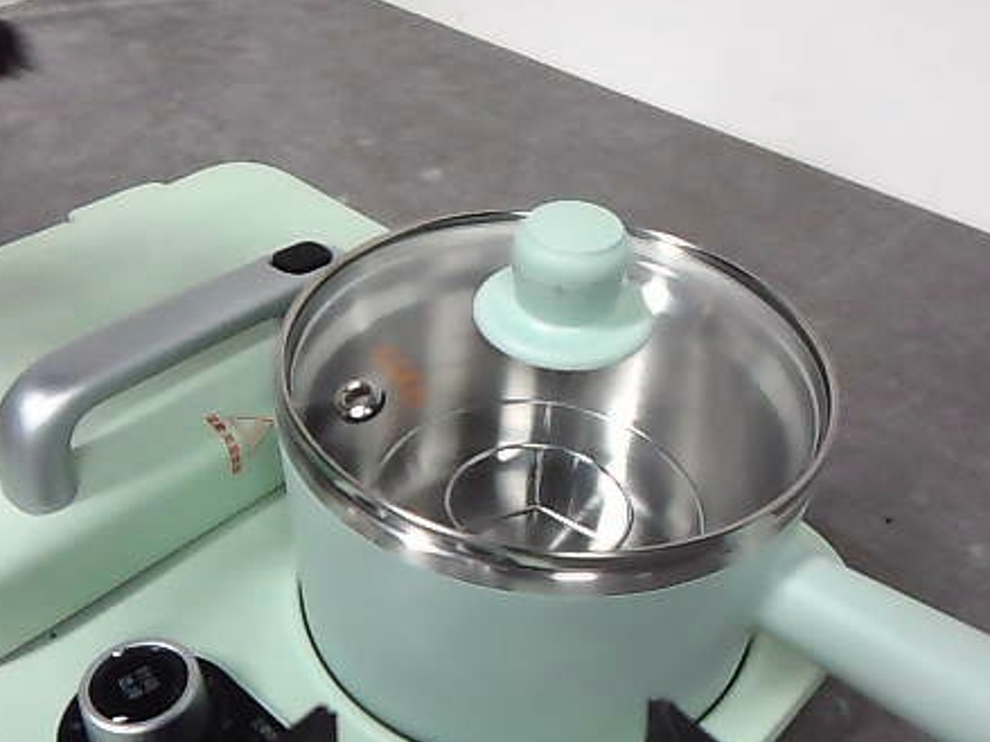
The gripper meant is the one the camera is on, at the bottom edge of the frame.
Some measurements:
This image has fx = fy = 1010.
Operator: distance from fingertips to the steamer at (562,477)? In m, please. Tell me briefly.
Robot: roughly 0.195 m
